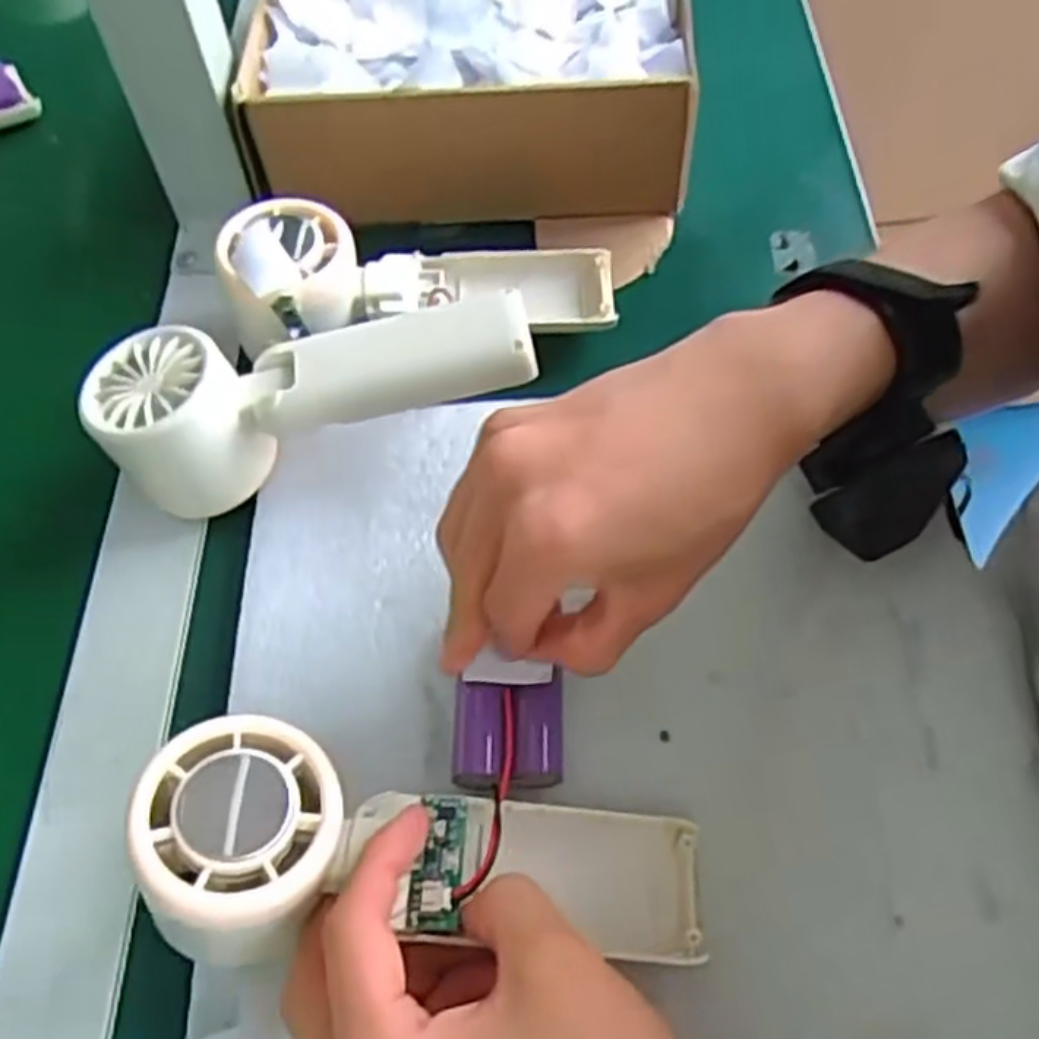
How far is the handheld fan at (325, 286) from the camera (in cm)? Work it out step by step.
Edges: (221, 283), (608, 253)
Real span ≈ 16.7 cm
Apparent span = √((608 − 221)² + (283 − 253)²) = 388 px
Focal length ≈ 960 px
Depth = focal length × real span / apparent span = 960 × 16.7 / 388 = 41.3 cm
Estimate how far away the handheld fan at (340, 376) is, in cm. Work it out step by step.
Edges: (78, 417), (537, 374)
Real span ≈ 17.8 cm
Apparent span = √((537 − 78)² + (417 − 374)²) = 461 px
Depth = focal length × real span / apparent span = 960 × 17.8 / 461 = 37.1 cm
